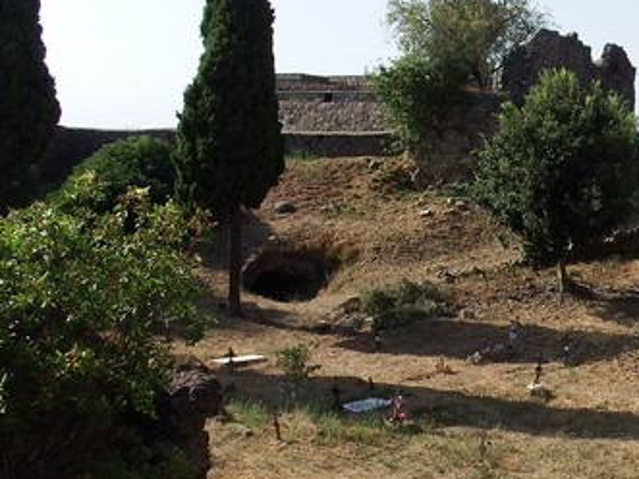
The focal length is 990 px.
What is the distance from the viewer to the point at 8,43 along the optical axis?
19.7 metres

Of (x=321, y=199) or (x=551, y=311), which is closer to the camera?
(x=551, y=311)

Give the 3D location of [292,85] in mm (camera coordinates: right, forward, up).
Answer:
(-899, 35924, 5508)

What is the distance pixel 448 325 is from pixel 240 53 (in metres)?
7.34

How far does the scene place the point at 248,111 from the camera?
2186 cm

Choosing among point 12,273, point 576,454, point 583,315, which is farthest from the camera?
point 583,315

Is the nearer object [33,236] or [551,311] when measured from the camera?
[33,236]

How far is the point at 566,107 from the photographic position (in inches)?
795

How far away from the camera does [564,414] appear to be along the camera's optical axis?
14.3 m

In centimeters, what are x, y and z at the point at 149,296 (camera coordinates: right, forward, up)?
(-122, 772, -41)

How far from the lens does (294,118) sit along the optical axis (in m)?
35.1

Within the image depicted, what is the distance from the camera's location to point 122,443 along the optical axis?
8.29m

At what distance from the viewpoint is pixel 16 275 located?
7180 mm

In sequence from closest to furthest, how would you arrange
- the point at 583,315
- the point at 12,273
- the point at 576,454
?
the point at 12,273 → the point at 576,454 → the point at 583,315

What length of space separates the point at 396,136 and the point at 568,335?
1294 cm

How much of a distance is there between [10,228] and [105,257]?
0.66 meters

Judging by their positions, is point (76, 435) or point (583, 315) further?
point (583, 315)

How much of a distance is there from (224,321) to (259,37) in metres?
6.18

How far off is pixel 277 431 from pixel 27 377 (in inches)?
281

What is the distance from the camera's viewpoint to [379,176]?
97.5ft

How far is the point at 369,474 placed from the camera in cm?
1222

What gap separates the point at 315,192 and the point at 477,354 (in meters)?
12.3

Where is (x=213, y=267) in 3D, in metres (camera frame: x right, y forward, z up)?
(-2.58, 25.91, -0.68)
